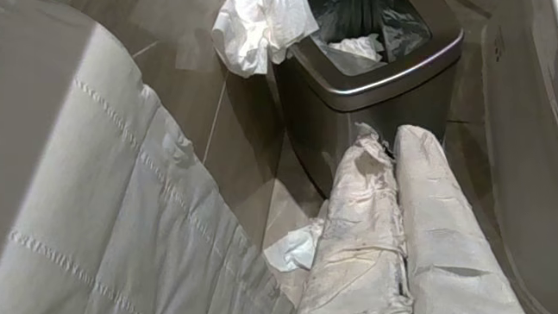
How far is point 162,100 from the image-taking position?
482 millimetres

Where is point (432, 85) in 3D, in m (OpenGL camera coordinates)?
(0.172, 0.080, -0.620)

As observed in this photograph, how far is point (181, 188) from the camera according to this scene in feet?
0.870

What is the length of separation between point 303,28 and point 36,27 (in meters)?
0.433

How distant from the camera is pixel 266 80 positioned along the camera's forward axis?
2.603 ft

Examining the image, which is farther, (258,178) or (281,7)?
(258,178)

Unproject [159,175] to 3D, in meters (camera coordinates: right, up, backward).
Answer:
(-0.050, -0.008, -0.246)

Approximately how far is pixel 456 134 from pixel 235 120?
0.426 metres

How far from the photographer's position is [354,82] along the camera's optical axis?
0.588 m

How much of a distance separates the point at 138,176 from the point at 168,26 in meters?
0.283

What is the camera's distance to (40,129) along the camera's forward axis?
185 mm

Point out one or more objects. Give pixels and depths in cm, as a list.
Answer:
- toilet paper roll [1, 163]: 17.5 cm

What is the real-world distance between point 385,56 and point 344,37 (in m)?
0.070

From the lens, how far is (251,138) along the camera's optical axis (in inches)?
29.53

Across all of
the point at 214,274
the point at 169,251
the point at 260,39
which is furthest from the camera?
the point at 260,39

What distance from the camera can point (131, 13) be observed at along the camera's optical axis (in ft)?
1.380

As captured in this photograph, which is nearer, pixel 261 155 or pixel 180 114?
pixel 180 114

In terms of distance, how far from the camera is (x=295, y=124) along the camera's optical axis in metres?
0.714
